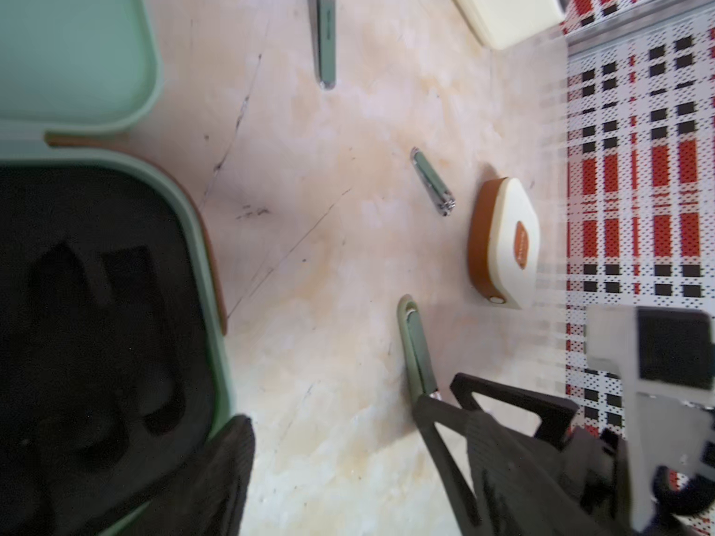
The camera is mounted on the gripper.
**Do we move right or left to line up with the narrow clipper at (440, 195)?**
right

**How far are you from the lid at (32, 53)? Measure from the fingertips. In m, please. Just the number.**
0.138

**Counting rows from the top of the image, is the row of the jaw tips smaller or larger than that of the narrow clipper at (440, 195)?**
larger

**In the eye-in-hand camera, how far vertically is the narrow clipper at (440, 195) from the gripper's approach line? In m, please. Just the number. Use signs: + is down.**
-0.015

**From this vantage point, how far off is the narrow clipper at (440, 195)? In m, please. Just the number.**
0.241

